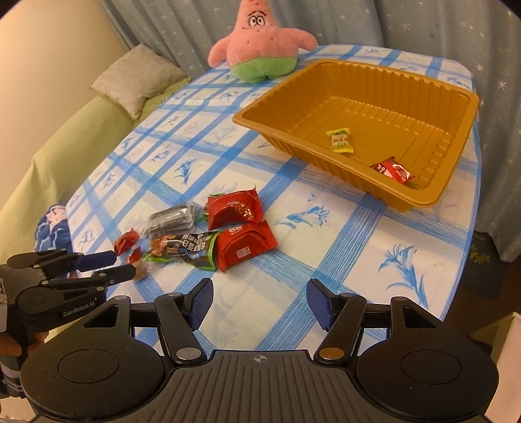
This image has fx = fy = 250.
Q1. If a grasp were aimed at the exact centre of this view, on which side of the gripper would the orange plastic tray at <418, 119> be, right or left?
(A) right (B) left
A1. (A)

Q2. Would a stick that only spans the distance from the camera to the pink star-shaped plush toy be long enough to touch the small red snack packet at <241, 243> from the camera?
(A) no (B) yes
A2. (B)

